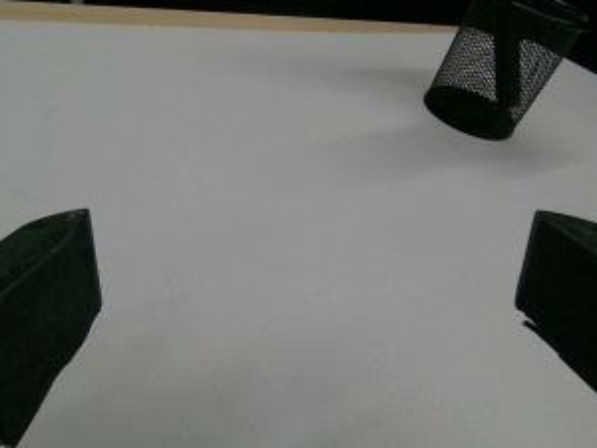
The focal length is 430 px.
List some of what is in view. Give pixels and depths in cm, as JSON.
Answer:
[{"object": "cup", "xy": [504, 66], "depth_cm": 33.0}]

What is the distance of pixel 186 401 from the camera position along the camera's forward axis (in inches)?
5.78

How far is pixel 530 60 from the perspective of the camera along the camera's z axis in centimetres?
32.4

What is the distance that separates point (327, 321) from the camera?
0.188 meters

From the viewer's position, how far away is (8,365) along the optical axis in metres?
0.063

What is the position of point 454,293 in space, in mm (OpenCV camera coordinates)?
(79, 35, 223)

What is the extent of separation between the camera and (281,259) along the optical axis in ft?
0.682

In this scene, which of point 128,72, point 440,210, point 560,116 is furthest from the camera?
point 560,116

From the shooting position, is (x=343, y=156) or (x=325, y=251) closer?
(x=325, y=251)

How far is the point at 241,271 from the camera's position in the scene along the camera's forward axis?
19.6cm

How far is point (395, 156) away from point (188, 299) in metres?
0.193

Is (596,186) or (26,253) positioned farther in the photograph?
(596,186)

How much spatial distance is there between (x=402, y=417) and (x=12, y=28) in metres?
0.354

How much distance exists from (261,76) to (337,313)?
0.754 feet

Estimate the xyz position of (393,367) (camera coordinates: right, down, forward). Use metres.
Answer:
(0.039, 0.059, 0.180)

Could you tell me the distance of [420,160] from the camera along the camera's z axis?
31.5 cm

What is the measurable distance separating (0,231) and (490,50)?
33.8cm

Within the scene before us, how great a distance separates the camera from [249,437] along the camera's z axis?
0.144 meters
